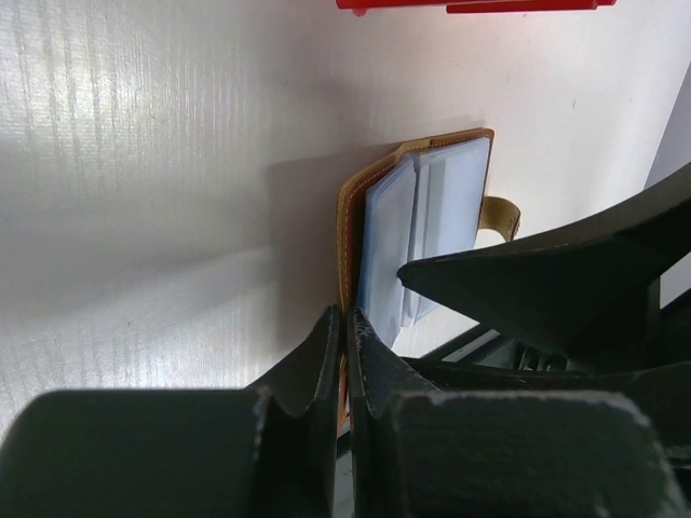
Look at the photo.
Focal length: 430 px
If I drew a straight line from pixel (427, 162) to pixel (658, 227), how long would it be? In cm, please. Reply in plain English.
=> 9.0 centimetres
Depth-wise, pixel (209, 322) or pixel (427, 162): which comes first? Reply in plain English.
=> Pixel (209, 322).
How far is pixel (224, 213) from where the picture was taken? In cm, please. Reply in plain English.
=> Close to 13.6 centimetres.
Estimate the camera's range to pixel (297, 79). In cm, please. Reply in plain English.
=> Roughly 13.8 centimetres.
So how far away from us is pixel (658, 227) in this picture? In cm, please. Reply in plain English.
=> The depth is 12.0 centimetres.
what depth is pixel (254, 174) at
In cm, please. Reply in plain English.
=> Maybe 13.9 centimetres.
Estimate the distance between the camera and pixel (402, 57). In cm, please. Reply in plain English.
=> It's roughly 16.9 centimetres from the lens.
Measure pixel (254, 174) to pixel (209, 322), straight line. In cm, please. Reply in plain English.
=> About 5.3 centimetres apart.
